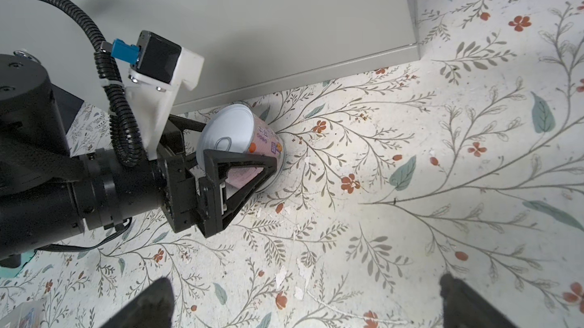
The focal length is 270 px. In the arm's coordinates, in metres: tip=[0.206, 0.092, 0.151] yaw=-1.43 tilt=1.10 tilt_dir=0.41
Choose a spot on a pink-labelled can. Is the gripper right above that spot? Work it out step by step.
Pink-labelled can: at (235, 131)
Going straight down, the gripper lands at: (394, 307)
Offset right in the picture ≈ -0.127 m
Offset up in the picture ≈ 0.150 m
Picture right, in the arm's axes = (cos(yaw), sin(yaw)) = (cos(-1.43), sin(-1.43)) = (0.140, -0.990)
Picture up, in the arm's axes = (-sin(yaw), cos(yaw)) = (0.990, 0.140)
Move = offset right * picture right + offset up * picture up = -0.127 * (0.140, -0.990) + 0.150 * (0.990, 0.140) = (0.131, 0.147) m
Target = tip + move = (0.206, 0.092) + (0.131, 0.147) = (0.337, 0.239) m
Distance to move = sqrt(0.131^2 + 0.147^2) = 0.197 m
Lined up (within 0.02 m)? 0.197 >= 0.02, so no
